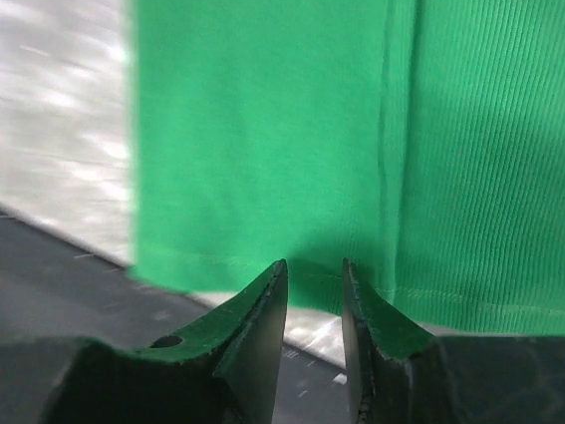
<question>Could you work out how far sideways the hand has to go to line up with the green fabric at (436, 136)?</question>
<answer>right by 43 millimetres</answer>
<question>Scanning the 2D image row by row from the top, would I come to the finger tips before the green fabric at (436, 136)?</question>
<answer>no</answer>
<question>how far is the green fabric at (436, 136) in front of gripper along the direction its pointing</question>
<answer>~29 millimetres</answer>
